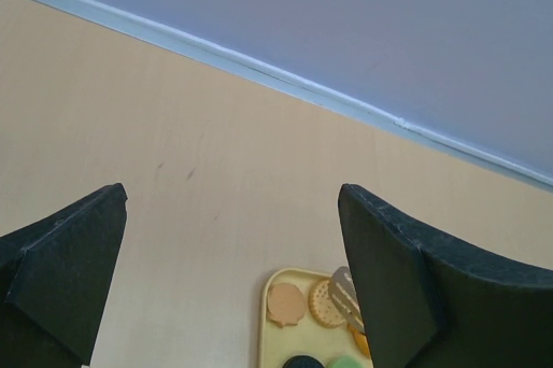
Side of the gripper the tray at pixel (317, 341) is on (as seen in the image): right
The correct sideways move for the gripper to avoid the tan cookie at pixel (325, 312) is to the left.
